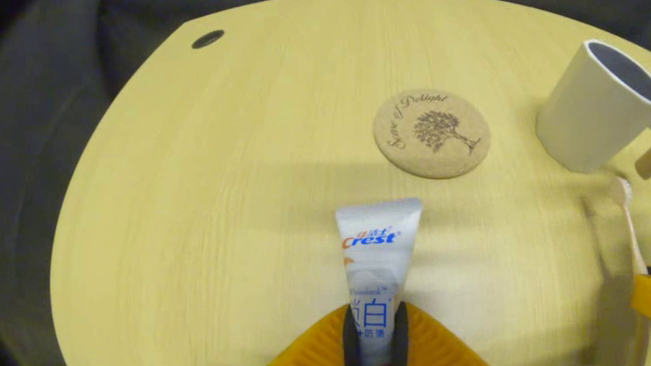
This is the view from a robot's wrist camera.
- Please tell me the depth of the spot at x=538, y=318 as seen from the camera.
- 126 millimetres
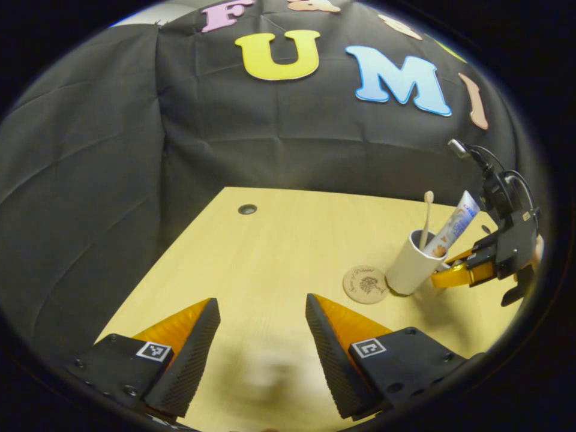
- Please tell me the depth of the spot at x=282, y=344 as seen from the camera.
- 228 millimetres
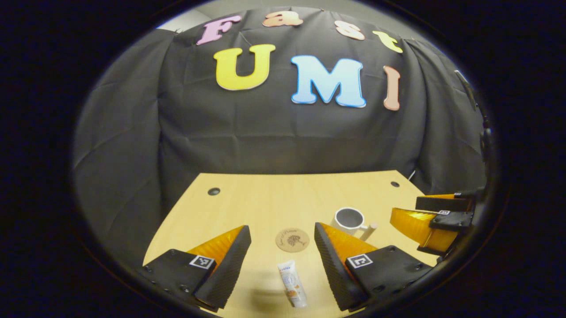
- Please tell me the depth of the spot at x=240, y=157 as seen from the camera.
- 737 millimetres
